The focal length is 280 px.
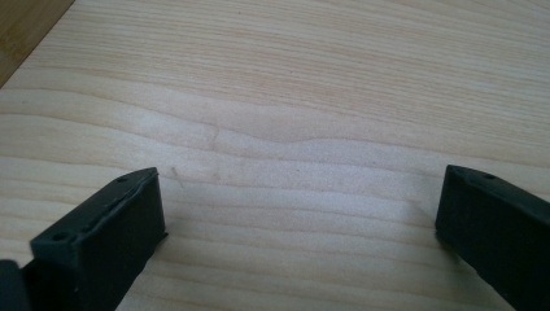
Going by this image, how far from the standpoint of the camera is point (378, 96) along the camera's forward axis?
0.396 ft

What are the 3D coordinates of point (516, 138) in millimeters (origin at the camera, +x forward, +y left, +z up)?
(111, -96, 7)

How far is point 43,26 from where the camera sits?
136 millimetres

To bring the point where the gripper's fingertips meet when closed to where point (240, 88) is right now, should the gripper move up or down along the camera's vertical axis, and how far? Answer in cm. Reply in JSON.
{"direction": "up", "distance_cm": 3.6}

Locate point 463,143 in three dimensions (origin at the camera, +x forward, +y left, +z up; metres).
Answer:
(0.110, -0.074, 0.005)

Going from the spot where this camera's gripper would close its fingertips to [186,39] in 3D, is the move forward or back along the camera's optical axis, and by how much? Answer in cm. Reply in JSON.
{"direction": "forward", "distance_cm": 2.5}

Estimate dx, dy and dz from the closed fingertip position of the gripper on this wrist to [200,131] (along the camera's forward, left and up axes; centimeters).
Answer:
(0.1, 3.9, 1.6)

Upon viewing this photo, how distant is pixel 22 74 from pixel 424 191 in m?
0.177

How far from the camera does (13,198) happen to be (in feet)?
0.328

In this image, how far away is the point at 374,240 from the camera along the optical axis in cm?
9.3

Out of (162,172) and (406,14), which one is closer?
(162,172)

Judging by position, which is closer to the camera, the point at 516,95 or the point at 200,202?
the point at 200,202

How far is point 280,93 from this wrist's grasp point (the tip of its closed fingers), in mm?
35

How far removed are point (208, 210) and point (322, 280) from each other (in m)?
0.044

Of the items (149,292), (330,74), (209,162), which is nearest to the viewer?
(149,292)

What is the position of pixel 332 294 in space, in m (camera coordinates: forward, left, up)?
(0.086, -0.018, -0.043)

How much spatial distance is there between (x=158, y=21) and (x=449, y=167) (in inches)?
5.73

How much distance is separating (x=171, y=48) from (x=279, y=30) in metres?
0.053

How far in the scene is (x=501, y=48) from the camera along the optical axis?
134mm

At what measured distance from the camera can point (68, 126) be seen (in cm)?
11.4

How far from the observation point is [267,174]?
0.105 meters

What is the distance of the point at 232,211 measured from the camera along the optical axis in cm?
9.8

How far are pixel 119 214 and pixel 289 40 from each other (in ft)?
0.362

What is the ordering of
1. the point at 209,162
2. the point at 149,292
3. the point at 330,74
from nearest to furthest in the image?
the point at 149,292
the point at 209,162
the point at 330,74

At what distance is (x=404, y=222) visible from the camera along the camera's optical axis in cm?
9.6

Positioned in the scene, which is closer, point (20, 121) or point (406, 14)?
point (20, 121)

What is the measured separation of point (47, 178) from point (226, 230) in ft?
0.231
